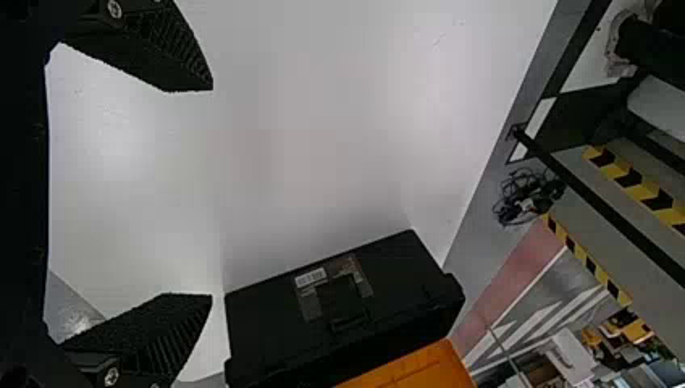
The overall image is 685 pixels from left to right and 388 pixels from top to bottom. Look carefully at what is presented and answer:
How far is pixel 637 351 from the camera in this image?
246.76 inches

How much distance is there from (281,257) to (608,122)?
2262mm

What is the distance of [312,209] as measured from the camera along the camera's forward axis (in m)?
0.478

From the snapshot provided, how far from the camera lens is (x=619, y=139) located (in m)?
2.145

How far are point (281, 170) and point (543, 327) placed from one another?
701.3cm

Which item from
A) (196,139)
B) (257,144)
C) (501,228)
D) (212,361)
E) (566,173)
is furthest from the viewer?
(501,228)

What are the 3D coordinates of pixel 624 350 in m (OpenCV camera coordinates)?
(5.120, 2.868, 6.314)

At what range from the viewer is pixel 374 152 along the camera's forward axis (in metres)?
0.444

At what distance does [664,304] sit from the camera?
1970mm

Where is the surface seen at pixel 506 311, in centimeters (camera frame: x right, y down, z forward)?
(206.6, 150.0, 439.6)

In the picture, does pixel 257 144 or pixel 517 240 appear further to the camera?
pixel 517 240

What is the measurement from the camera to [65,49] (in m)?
0.251

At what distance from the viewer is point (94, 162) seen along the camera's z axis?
31.8 cm

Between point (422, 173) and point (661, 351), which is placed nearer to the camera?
point (422, 173)

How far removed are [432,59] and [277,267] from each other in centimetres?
36.9

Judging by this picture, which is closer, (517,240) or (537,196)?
(537,196)

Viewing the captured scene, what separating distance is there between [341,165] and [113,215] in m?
0.258

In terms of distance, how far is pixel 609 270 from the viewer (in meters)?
2.233

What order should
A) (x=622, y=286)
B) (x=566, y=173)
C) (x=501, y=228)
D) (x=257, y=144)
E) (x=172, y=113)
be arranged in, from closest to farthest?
(x=172, y=113) < (x=257, y=144) < (x=566, y=173) < (x=622, y=286) < (x=501, y=228)

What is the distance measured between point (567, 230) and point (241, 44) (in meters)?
2.794

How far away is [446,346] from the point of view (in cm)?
66.3

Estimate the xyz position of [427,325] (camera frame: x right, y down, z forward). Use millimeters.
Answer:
(157, 247, 648)

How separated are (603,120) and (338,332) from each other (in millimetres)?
2238
